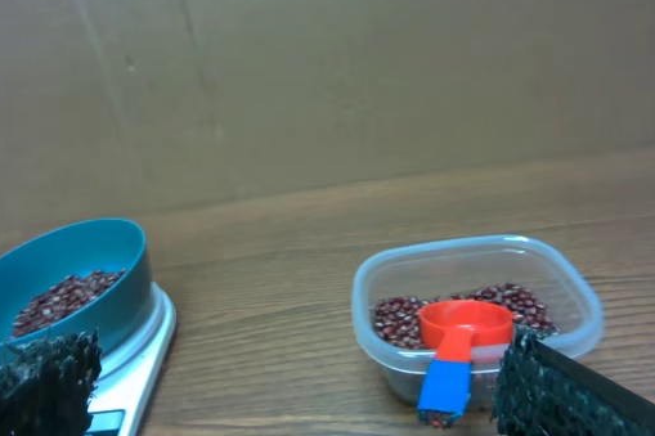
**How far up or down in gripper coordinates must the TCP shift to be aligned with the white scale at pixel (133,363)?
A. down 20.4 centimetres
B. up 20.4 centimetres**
A

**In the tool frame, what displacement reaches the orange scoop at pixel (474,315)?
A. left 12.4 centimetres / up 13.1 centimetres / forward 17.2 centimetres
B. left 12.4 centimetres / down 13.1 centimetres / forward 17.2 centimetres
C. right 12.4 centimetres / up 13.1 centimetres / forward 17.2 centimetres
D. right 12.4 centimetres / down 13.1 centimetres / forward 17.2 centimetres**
D

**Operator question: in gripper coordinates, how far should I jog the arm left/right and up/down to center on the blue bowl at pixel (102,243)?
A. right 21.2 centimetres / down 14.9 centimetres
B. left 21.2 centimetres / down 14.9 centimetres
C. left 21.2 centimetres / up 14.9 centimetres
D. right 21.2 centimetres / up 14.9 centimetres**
B

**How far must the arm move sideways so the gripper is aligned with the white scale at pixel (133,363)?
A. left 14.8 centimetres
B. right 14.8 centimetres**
A

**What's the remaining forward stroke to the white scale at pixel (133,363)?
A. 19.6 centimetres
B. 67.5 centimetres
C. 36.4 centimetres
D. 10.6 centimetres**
A

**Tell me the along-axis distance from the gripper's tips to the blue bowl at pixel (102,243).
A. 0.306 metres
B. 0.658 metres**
A

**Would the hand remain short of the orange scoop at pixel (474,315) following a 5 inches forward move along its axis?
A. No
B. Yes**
B

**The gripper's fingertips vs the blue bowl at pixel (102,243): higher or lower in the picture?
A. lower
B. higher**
A

